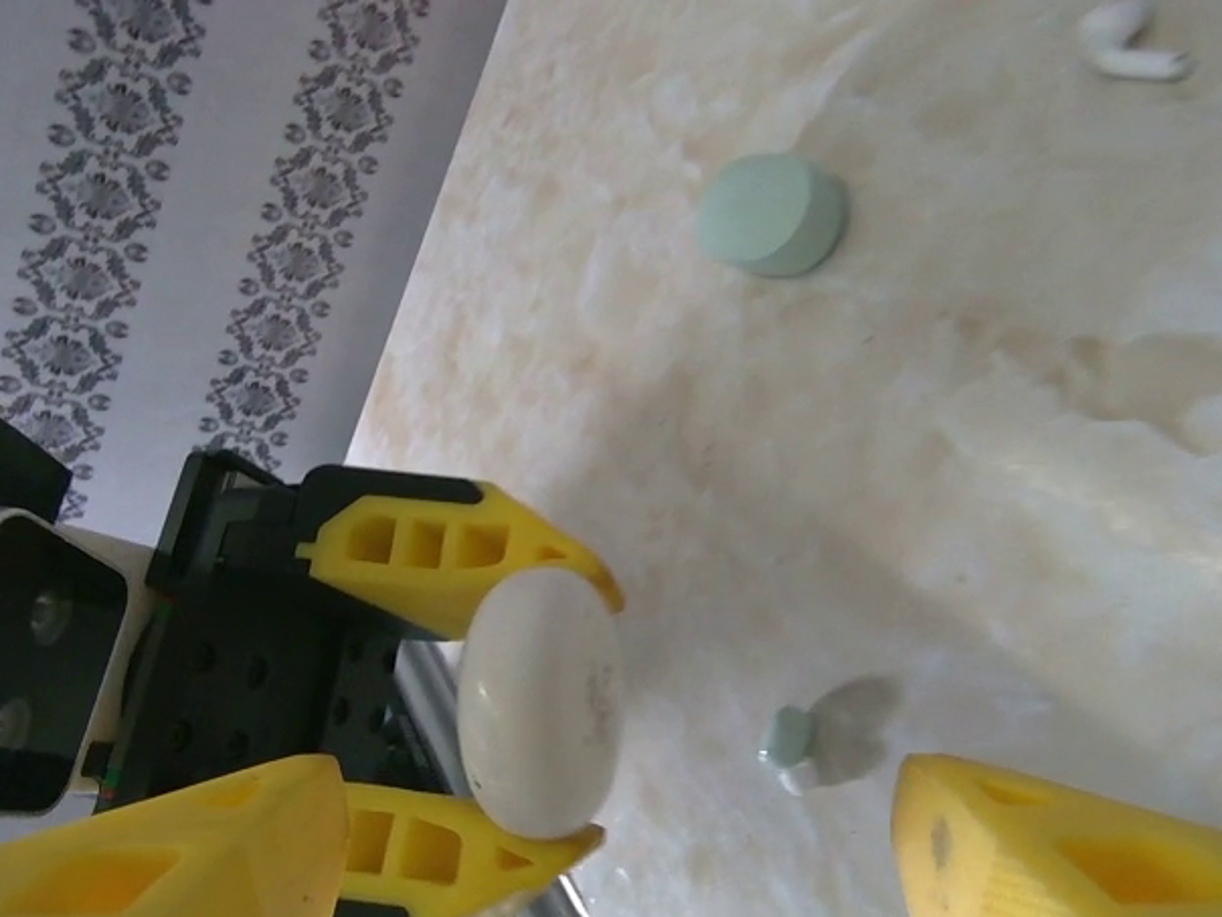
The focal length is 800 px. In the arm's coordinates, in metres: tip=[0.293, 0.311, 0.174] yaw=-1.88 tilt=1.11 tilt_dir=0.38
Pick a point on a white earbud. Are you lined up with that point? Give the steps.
White earbud: pixel (1107, 31)
Where the gripper would land, going straight down: (1145, 770)
Gap right in the picture: about 0.032 m (measured parallel to the ground, though from here the point appears left of the landing spot)
Gap up in the picture: about 0.195 m
Picture right, in the arm's axes = (cos(yaw), sin(yaw)) = (cos(-1.88), sin(-1.88)) = (-0.304, -0.953)
Picture up, in the arm's axes = (-sin(yaw), cos(yaw)) = (0.953, -0.304)
Move = gap right * picture right + gap up * picture up = 0.032 * (-0.304, -0.953) + 0.195 * (0.953, -0.304) = (0.176, -0.090) m
Goal = tip + move = (0.293, 0.311) + (0.176, -0.090) = (0.469, 0.221) m
Length of the move = sqrt(0.176^2 + (-0.090)^2) = 0.198 m
Lined up (within 0.02 m)? 0.198 >= 0.02, so no
